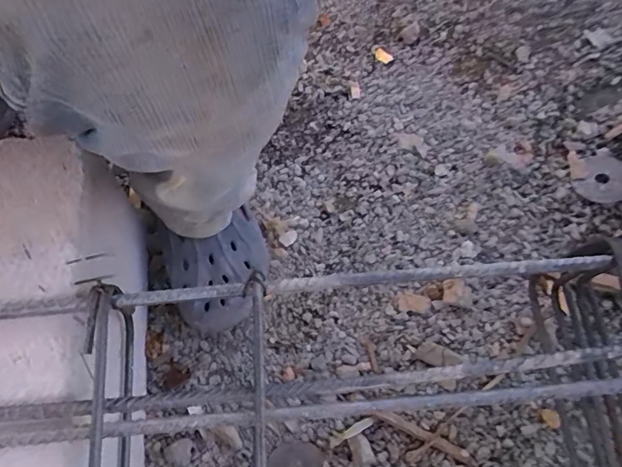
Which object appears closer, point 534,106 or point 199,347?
point 199,347

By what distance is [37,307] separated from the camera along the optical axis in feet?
1.080

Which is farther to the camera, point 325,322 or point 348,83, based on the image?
point 348,83

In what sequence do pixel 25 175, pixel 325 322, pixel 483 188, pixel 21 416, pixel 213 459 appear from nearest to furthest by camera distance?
1. pixel 21 416
2. pixel 25 175
3. pixel 213 459
4. pixel 325 322
5. pixel 483 188

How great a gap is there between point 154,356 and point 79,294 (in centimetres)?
20.1

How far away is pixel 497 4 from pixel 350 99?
0.816 feet

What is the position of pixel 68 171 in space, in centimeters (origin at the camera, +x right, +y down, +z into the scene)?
(-18.8, -4.8, 37.8)

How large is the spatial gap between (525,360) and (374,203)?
0.308 metres

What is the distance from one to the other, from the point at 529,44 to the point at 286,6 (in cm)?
62.5

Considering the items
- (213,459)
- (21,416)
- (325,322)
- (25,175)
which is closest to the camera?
(21,416)

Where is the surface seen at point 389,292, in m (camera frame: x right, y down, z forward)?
(0.090, 0.068, 0.565)

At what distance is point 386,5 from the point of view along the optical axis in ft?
2.289

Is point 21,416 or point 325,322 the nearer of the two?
point 21,416

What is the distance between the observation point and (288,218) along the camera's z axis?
1.951 ft

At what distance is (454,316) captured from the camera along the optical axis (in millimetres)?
558

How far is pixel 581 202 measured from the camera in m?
0.621

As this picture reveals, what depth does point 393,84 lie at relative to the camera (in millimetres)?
665

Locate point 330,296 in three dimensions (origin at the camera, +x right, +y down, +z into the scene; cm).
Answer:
(2.2, 7.3, 56.7)

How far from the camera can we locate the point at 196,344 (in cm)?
53.1

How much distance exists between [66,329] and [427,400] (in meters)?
0.251

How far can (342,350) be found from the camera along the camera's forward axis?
0.529 meters

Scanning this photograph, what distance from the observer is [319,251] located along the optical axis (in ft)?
1.910
